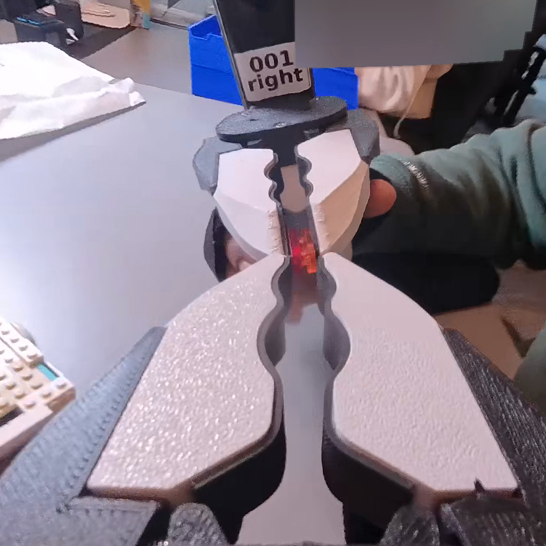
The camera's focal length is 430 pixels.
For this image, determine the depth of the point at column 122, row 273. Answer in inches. 13.2 inches
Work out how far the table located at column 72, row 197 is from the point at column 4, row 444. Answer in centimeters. 25.0 centimeters
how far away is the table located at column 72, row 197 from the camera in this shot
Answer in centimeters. 40.0 centimeters
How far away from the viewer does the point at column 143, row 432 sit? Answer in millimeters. 73 millimeters
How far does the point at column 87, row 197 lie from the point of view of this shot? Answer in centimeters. 40.4 centimeters
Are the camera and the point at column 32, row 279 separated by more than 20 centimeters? yes
